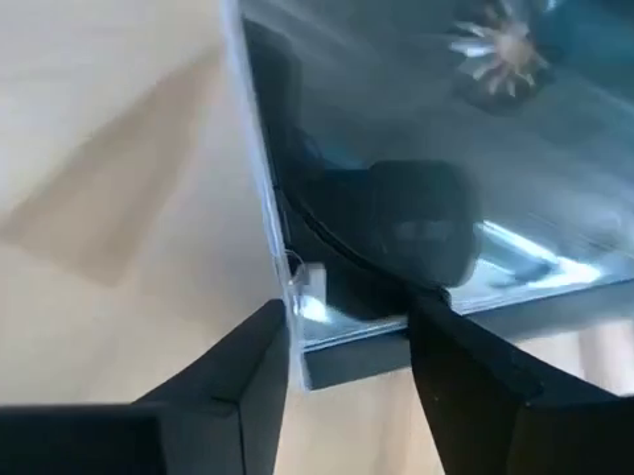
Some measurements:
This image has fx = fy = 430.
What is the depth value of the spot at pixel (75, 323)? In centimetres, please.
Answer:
10.5 centimetres
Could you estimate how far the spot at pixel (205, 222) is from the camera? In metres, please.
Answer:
0.140 metres
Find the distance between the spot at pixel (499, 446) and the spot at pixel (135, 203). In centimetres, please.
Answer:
11.4 centimetres
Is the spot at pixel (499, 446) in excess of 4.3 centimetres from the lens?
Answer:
Yes
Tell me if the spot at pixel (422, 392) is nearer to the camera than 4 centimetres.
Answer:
No
